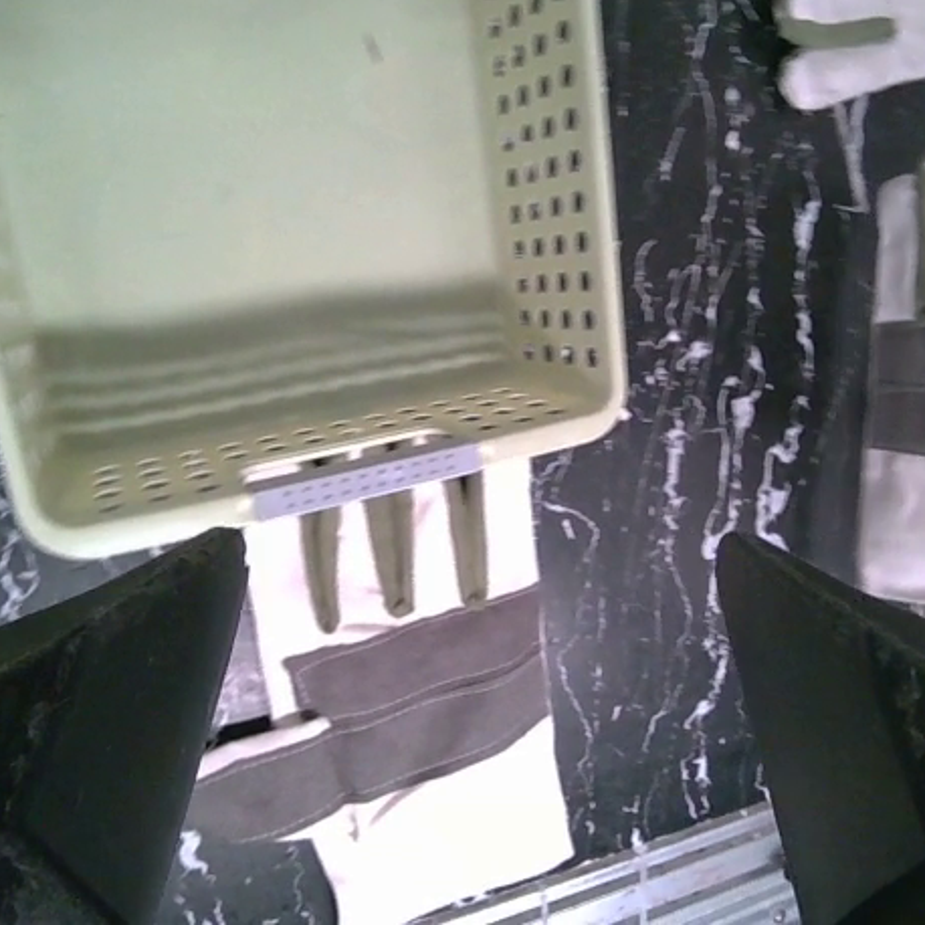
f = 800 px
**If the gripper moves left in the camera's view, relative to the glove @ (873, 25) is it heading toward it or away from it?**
Away from it.

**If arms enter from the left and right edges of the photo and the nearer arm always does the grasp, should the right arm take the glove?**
Yes.

